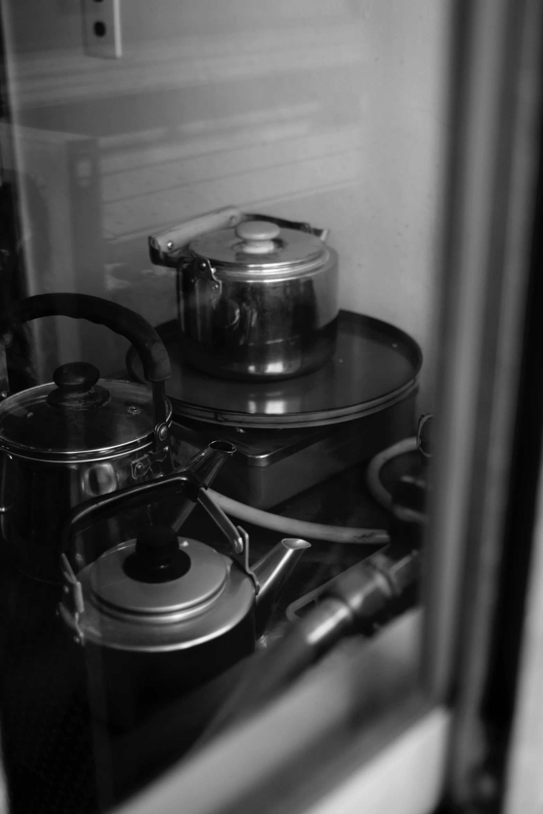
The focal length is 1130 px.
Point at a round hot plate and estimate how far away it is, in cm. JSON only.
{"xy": [307, 396], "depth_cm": 125.8}
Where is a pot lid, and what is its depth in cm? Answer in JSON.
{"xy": [260, 248], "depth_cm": 124.9}
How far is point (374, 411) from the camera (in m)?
1.218
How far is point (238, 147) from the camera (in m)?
1.428
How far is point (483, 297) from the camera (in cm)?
68.9
